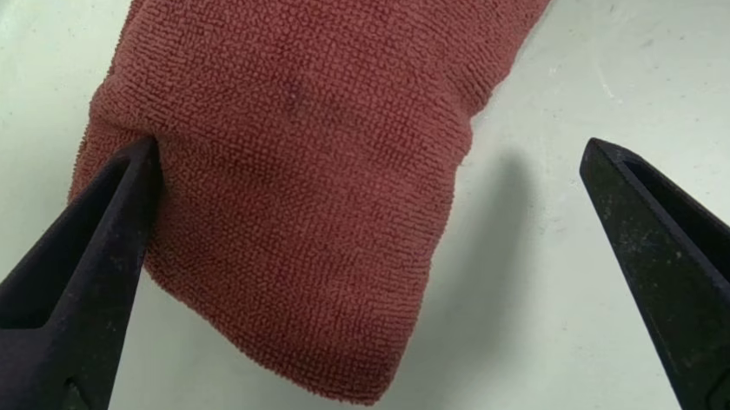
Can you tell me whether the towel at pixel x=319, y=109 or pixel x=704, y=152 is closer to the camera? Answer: The towel at pixel x=319, y=109
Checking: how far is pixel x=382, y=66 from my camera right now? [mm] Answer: 99 millimeters
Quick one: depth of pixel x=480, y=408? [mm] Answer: 160 millimeters
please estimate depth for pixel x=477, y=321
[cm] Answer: 15.8 centimeters
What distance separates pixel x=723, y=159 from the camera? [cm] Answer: 14.9 centimeters
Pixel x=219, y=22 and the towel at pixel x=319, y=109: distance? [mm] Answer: 24 millimeters
